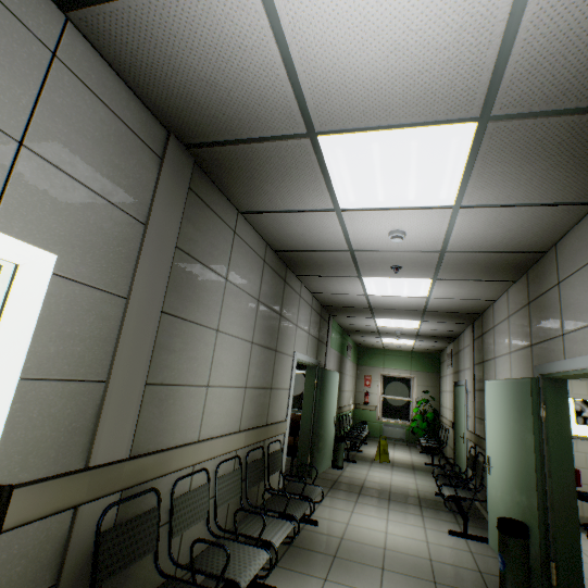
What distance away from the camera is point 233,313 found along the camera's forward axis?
3.45 meters

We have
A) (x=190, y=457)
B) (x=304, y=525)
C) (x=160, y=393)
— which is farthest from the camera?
(x=304, y=525)

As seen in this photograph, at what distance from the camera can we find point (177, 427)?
8.78 feet

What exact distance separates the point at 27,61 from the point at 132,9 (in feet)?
1.68

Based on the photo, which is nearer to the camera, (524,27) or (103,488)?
(524,27)

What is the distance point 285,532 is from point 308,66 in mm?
3564

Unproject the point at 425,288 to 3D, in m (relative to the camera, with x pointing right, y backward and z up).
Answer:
(1.97, -5.17, 0.09)

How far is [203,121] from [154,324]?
1.36 metres

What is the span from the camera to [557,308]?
10.7 feet

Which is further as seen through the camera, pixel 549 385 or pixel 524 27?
pixel 549 385

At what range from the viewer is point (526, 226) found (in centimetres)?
303

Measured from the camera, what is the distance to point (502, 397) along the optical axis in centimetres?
426

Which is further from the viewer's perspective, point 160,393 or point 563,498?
point 563,498

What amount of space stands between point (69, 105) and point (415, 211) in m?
2.54

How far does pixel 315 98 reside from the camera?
6.35ft

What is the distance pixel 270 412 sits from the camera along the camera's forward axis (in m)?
4.56

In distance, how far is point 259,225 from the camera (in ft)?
12.1

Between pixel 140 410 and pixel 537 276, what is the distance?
159 inches

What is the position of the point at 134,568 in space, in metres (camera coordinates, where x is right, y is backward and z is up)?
(-1.03, -2.30, -1.77)

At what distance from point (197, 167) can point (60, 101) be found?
115 cm

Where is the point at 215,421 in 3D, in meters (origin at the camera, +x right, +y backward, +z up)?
(-0.71, -3.22, -1.16)

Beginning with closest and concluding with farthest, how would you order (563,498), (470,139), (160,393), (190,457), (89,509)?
(89,509) < (470,139) < (160,393) < (190,457) < (563,498)

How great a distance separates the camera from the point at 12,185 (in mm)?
1483
